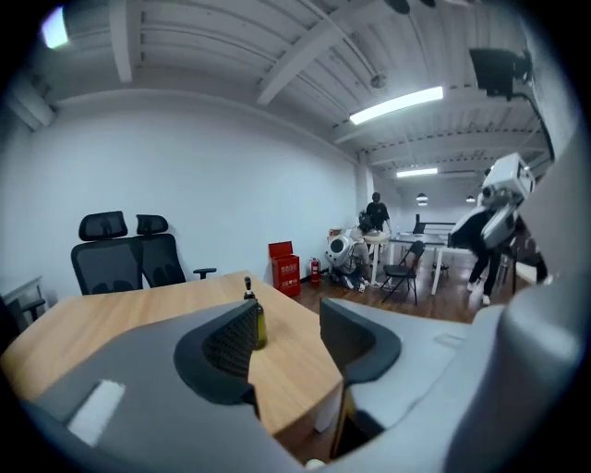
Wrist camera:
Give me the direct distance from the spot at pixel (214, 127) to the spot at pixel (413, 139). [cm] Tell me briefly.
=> About 367.6 centimeters apart.
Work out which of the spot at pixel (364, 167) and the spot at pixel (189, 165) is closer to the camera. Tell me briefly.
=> the spot at pixel (189, 165)
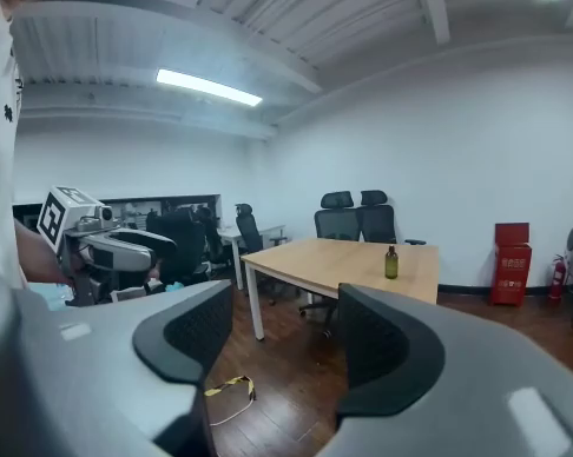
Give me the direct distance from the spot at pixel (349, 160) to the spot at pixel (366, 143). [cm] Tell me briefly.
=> About 27.9 centimeters apart.
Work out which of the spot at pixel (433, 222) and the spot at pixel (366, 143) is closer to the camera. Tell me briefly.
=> the spot at pixel (433, 222)
